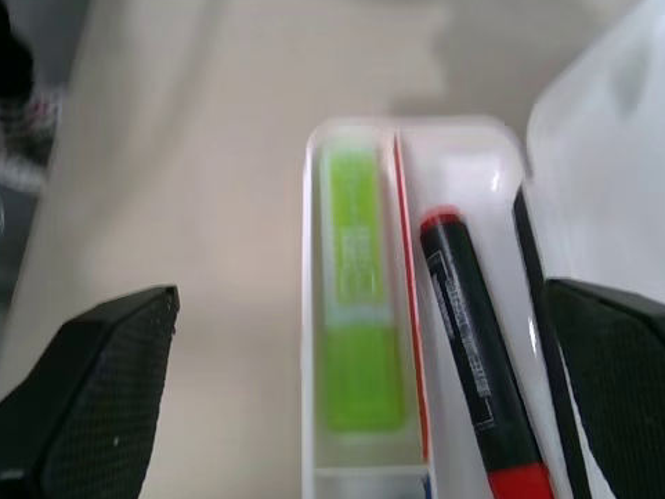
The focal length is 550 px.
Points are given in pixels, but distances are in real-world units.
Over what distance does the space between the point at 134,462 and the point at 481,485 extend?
0.140 m

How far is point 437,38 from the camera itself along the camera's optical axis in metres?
0.276

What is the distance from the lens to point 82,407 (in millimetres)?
62

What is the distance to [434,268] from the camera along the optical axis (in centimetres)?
20.8

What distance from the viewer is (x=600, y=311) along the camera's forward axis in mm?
85

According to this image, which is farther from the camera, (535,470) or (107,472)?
(535,470)

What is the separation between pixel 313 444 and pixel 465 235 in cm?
9.5

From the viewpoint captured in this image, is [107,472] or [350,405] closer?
[107,472]

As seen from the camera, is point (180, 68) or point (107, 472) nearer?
point (107, 472)

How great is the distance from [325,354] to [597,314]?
0.121 metres

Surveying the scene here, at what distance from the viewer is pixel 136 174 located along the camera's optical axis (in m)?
0.239

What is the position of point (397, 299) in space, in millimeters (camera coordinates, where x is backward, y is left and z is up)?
(-210, -25, -19)

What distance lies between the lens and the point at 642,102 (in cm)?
16.8

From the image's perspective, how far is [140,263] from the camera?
0.221 metres

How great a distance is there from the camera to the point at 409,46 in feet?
0.896

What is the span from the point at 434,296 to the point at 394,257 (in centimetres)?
2.2

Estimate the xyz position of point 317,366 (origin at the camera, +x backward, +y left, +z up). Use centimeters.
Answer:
(-19.9, 0.6, -4.3)

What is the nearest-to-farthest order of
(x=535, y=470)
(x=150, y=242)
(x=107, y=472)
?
(x=107, y=472) → (x=535, y=470) → (x=150, y=242)

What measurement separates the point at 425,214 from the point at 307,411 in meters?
0.090

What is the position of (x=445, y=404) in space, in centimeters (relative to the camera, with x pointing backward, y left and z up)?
(-19.6, -4.1, -5.6)

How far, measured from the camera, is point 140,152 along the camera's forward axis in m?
0.244

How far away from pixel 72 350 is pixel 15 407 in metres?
0.010

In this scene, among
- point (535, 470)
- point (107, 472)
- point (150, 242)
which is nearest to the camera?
point (107, 472)
